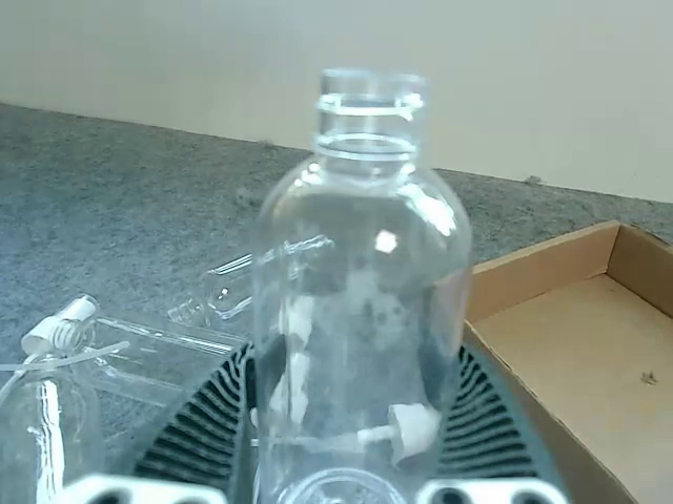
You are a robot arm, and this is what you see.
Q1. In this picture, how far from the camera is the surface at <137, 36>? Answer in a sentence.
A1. In camera coordinates, the surface at <137, 36> has a depth of 49 centimetres.

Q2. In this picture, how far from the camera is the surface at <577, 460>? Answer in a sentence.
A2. In camera coordinates, the surface at <577, 460> has a depth of 19 centimetres.

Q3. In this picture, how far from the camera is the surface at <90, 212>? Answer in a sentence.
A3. In camera coordinates, the surface at <90, 212> has a depth of 40 centimetres.

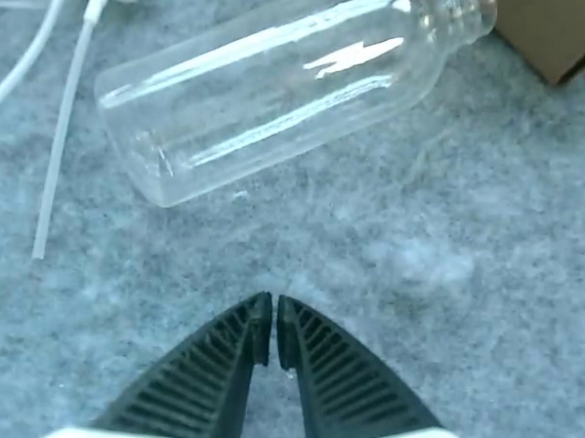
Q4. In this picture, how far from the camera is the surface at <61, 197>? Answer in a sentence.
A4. In camera coordinates, the surface at <61, 197> has a depth of 15 centimetres.

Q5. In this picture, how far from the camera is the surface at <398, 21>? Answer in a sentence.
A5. In camera coordinates, the surface at <398, 21> has a depth of 15 centimetres.

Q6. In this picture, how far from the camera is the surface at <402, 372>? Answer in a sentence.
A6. In camera coordinates, the surface at <402, 372> has a depth of 13 centimetres.

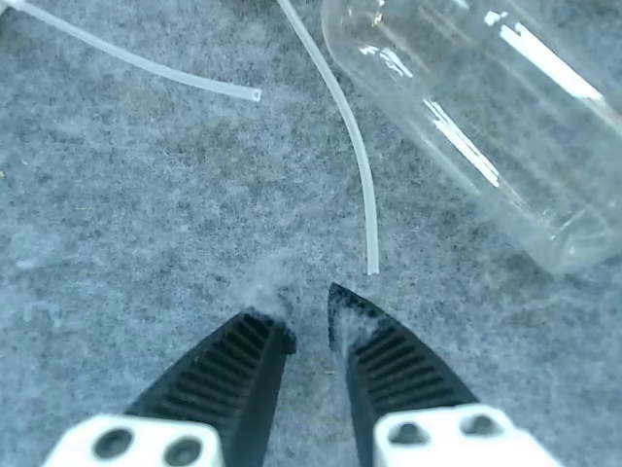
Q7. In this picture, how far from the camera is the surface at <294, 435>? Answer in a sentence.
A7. In camera coordinates, the surface at <294, 435> has a depth of 13 centimetres.

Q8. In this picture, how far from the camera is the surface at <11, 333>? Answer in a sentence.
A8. In camera coordinates, the surface at <11, 333> has a depth of 14 centimetres.

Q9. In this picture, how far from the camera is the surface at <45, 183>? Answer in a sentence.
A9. In camera coordinates, the surface at <45, 183> has a depth of 14 centimetres.

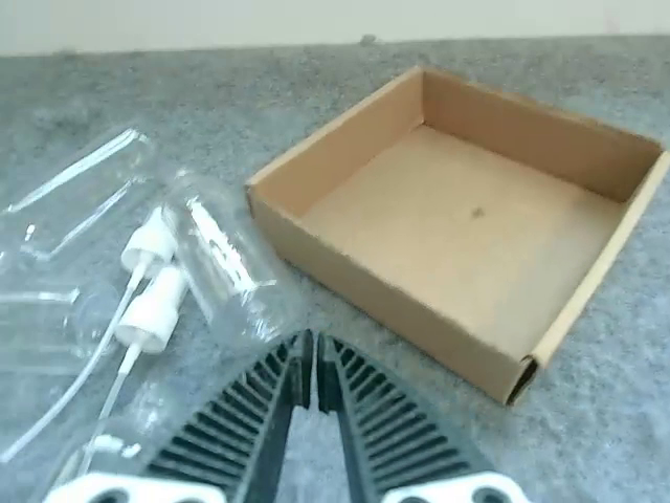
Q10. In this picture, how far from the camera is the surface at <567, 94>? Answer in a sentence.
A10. In camera coordinates, the surface at <567, 94> has a depth of 35 centimetres.

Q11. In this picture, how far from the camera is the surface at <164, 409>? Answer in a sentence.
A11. In camera coordinates, the surface at <164, 409> has a depth of 20 centimetres.

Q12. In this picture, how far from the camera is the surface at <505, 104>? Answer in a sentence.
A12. In camera coordinates, the surface at <505, 104> has a depth of 29 centimetres.

